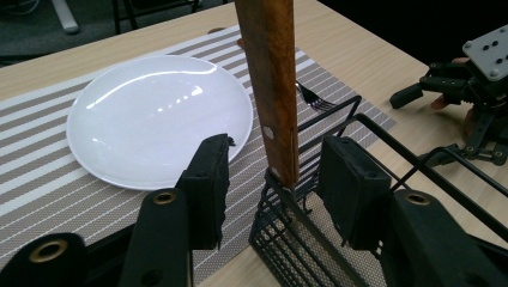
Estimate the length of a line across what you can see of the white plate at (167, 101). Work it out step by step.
True size ≈ 19.6 cm
Edge pixels: (76, 158), (239, 82)
Size in pixels = √((239 - 76)² + (158 - 82)²) = 180 px
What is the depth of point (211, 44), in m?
0.41
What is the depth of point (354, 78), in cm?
39.2
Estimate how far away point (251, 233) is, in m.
0.21
